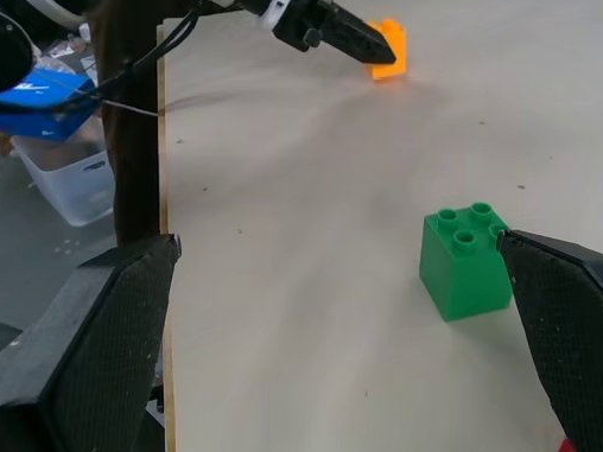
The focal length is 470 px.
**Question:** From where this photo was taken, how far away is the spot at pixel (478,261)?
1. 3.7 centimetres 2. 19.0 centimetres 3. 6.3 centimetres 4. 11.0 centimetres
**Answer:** 2.

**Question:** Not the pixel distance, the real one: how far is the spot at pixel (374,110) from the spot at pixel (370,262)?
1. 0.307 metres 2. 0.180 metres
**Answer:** 2.

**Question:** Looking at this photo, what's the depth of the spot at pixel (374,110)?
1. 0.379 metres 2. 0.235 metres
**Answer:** 1.

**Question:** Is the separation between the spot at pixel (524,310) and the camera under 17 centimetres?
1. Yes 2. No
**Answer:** 1.

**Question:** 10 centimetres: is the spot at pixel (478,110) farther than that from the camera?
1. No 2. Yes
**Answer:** 2.

